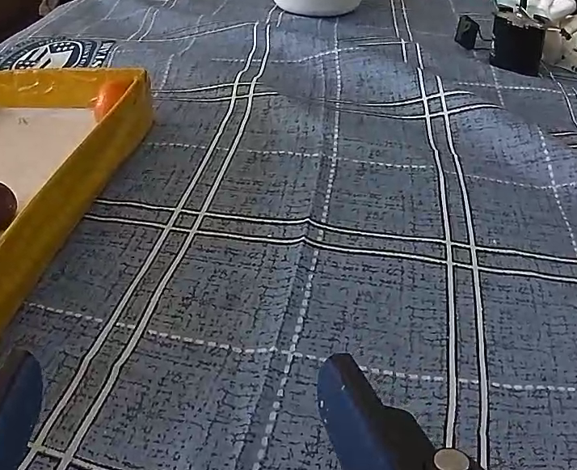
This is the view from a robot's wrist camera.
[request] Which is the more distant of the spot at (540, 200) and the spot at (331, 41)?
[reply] the spot at (331, 41)
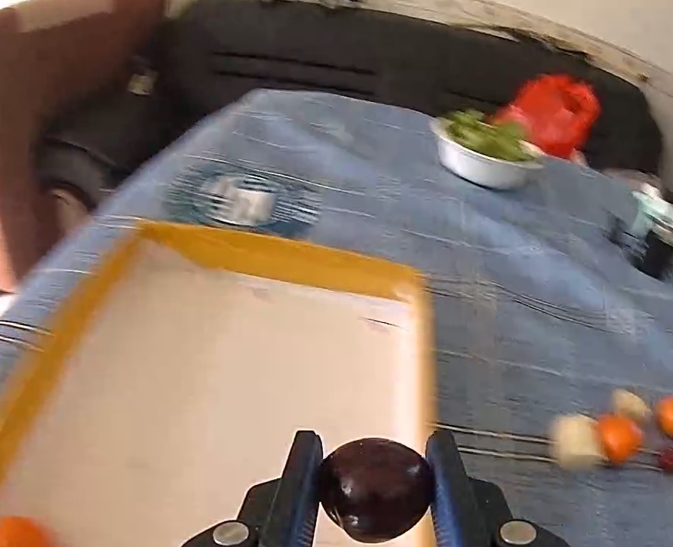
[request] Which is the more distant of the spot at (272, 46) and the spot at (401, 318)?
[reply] the spot at (272, 46)
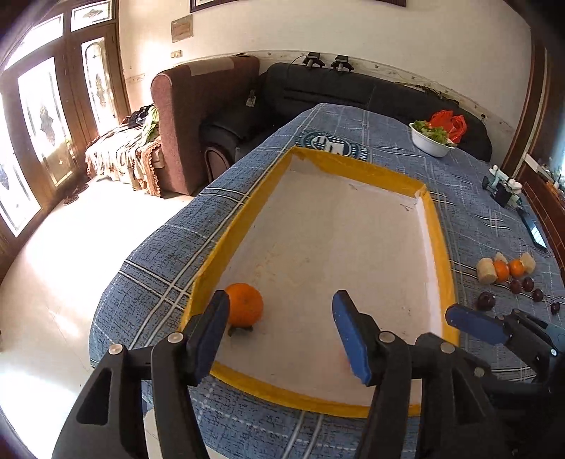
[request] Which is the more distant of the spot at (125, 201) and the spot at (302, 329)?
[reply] the spot at (125, 201)
